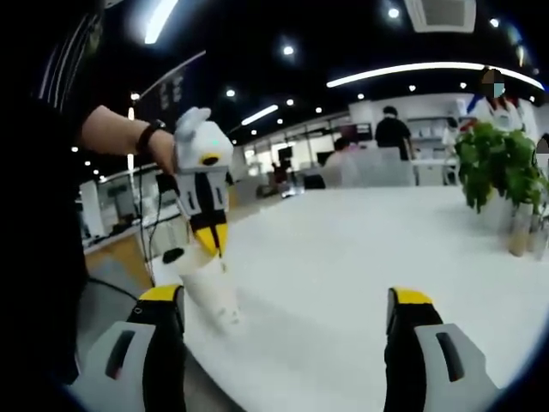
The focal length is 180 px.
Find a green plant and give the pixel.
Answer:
(502, 172)

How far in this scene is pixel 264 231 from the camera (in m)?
0.70

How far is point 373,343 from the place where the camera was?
167 millimetres

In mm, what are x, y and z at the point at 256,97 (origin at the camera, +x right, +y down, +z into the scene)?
(-634, -2662, 3725)

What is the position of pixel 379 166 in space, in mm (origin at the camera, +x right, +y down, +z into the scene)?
(632, -278, 1060)

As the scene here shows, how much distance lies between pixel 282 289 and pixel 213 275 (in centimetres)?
16.9

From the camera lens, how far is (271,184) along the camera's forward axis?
5.76 metres

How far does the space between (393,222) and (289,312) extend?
441 millimetres

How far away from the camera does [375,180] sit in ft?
3.60

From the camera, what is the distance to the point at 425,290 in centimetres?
21.6

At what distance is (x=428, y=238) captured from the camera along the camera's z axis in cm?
36.1

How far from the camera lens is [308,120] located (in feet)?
17.64

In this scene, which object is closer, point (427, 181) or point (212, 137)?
point (212, 137)

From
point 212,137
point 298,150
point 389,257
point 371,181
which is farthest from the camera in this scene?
point 298,150

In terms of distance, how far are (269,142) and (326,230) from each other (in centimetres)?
534.2

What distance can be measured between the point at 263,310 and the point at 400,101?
5472mm

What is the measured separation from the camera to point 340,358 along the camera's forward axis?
0.16 meters
